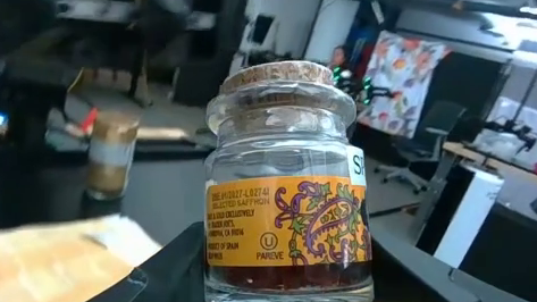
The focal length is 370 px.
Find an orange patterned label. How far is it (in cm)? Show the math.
Position in the image: (285, 220)
Endpoints: (205, 224), (365, 218)
Size in the image = √((365 − 205)² + (224 − 218)²) = 160 px
True size ≈ 3.8 cm
Depth = focal length × true size / size in the image = 370 × 3.8 / 160 = 8.8 cm
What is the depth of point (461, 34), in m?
4.238
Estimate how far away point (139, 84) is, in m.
4.426
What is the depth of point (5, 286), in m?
0.303
